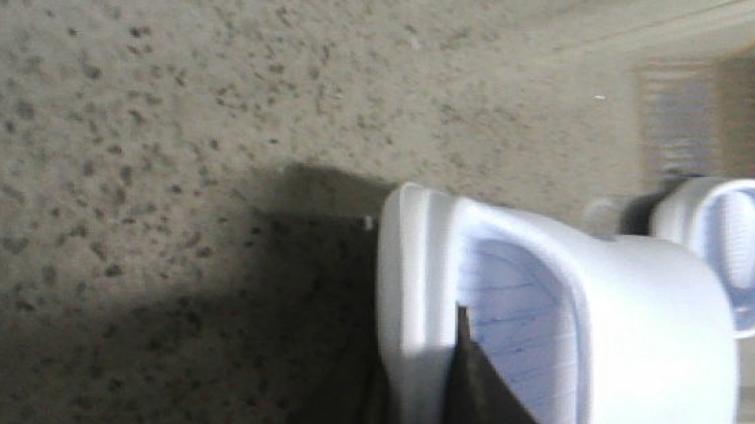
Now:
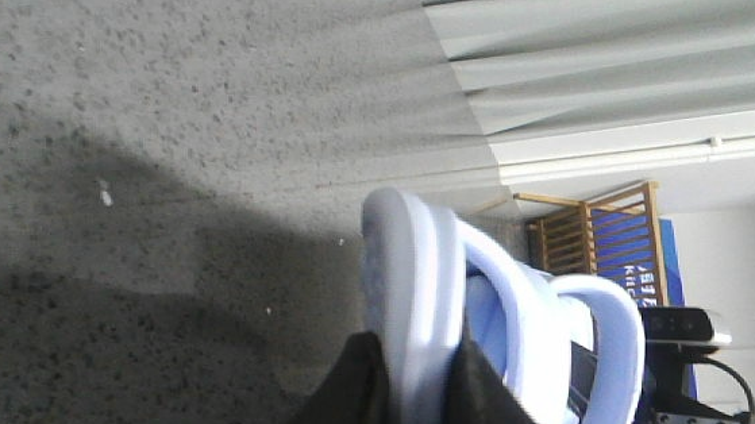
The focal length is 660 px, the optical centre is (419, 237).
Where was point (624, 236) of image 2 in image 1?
out of view
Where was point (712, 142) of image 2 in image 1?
out of view
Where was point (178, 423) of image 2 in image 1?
hidden
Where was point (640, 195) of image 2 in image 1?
out of view
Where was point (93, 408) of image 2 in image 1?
hidden
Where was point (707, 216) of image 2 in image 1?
out of view
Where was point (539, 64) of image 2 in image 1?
out of view
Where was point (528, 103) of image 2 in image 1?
out of view
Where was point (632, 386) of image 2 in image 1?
out of view
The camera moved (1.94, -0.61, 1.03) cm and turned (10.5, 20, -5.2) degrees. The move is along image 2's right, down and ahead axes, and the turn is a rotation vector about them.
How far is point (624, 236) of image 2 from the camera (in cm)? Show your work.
Same point in image 1: out of view, so can't triangulate
Depth by eye ≈ 131.1 cm
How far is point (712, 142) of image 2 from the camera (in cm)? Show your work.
Same point in image 1: out of view, so can't triangulate
Depth by eye ≈ 105.3 cm
